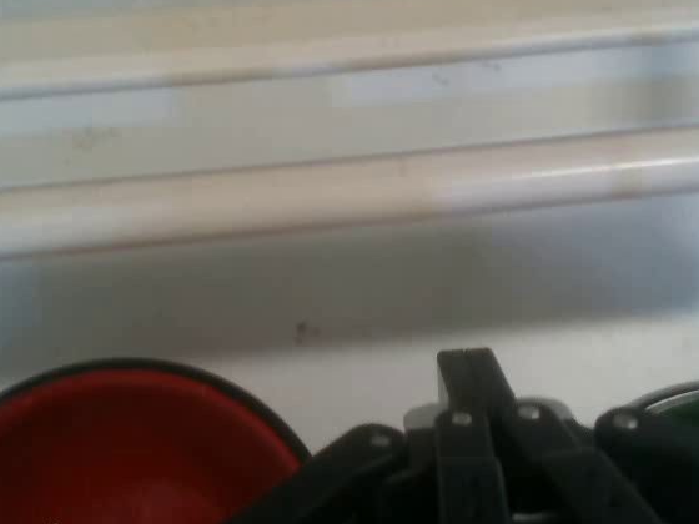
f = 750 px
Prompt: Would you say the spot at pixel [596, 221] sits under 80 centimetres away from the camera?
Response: yes

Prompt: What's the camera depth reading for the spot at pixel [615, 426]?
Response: 13.6 centimetres

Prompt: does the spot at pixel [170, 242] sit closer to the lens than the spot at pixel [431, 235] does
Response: yes

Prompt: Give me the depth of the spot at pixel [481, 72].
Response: 36.1 centimetres

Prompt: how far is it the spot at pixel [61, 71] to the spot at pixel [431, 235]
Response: 19.1 centimetres

